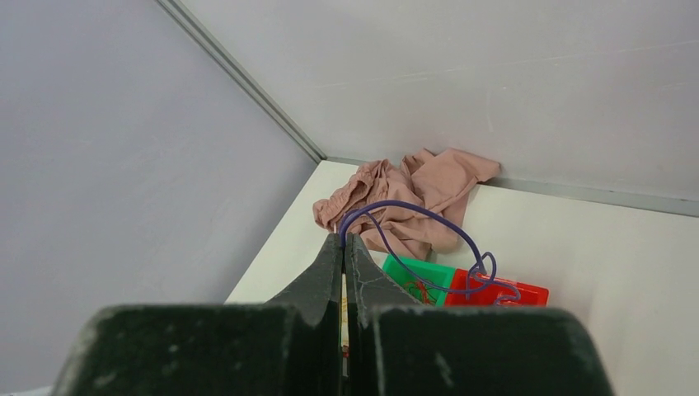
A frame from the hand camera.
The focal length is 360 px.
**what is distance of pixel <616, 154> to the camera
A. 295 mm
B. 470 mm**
B

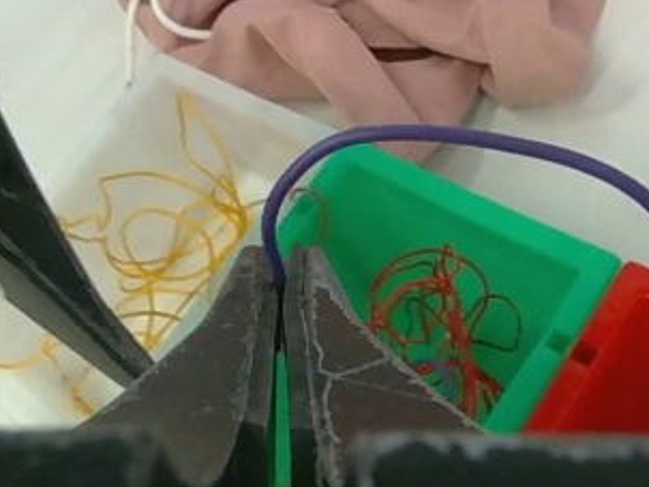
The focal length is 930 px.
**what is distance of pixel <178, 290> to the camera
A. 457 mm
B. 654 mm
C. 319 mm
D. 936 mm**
A

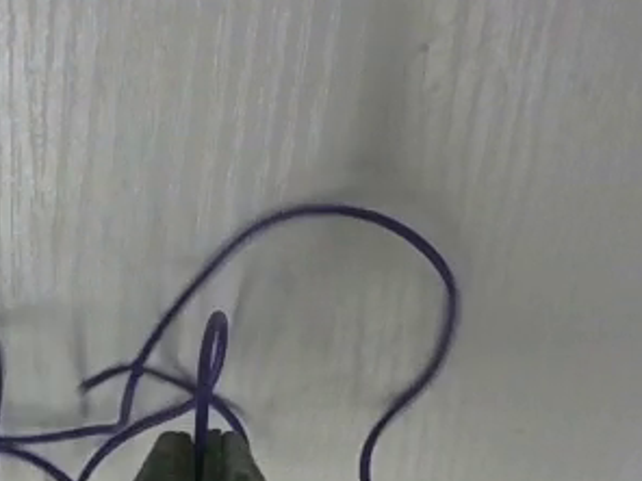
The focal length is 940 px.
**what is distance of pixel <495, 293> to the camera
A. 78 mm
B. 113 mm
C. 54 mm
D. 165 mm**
D

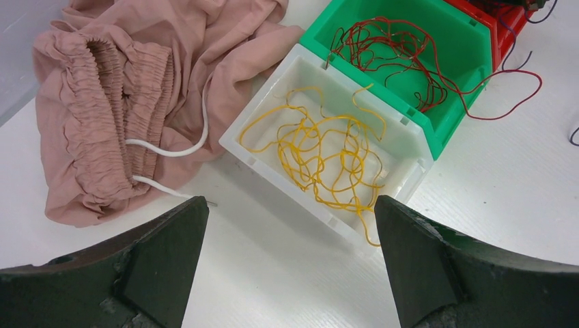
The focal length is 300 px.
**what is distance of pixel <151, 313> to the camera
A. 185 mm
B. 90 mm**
B

